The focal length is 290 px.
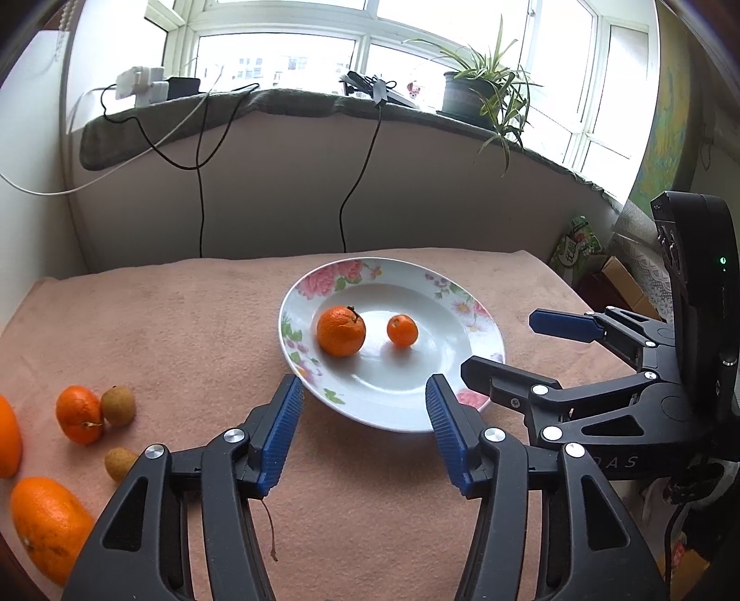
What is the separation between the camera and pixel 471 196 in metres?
0.515

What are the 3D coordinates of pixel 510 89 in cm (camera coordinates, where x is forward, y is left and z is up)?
(38.2, -28.8, 43.0)

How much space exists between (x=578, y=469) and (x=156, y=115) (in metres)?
0.509

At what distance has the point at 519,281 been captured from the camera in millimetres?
368

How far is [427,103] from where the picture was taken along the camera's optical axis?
0.974m

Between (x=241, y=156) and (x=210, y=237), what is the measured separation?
0.136 meters

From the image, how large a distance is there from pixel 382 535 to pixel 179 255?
0.464m

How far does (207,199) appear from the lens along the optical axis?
354mm

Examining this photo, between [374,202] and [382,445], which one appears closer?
[382,445]

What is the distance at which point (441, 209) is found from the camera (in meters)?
0.512

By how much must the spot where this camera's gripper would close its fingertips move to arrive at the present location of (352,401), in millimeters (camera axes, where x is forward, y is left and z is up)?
(35, 7, -22)

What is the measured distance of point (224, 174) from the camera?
1.126ft

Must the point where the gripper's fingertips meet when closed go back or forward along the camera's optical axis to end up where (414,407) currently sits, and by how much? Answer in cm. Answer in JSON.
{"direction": "forward", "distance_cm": 4.7}

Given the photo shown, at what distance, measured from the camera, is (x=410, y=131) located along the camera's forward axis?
0.395 m

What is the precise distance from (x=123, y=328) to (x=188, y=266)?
10.5 cm

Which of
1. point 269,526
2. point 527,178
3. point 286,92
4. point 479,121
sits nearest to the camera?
point 269,526

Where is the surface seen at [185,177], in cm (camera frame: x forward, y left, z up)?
(32.1, 25.9, 18.9)

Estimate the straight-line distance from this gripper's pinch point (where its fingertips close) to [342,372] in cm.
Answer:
7.0

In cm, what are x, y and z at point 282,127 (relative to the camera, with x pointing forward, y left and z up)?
(33.2, 11.6, 25.5)

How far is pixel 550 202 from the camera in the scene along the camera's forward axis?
1.964 feet

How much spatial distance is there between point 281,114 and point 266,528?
0.447 meters

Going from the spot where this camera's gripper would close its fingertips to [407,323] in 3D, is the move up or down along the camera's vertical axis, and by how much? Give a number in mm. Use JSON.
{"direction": "up", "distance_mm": 23}

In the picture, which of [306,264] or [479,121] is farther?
[479,121]

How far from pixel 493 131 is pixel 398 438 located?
584 mm

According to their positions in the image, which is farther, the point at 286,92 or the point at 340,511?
the point at 286,92

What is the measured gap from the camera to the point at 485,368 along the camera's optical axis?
127 millimetres

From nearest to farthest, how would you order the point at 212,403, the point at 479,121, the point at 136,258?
the point at 212,403 → the point at 136,258 → the point at 479,121
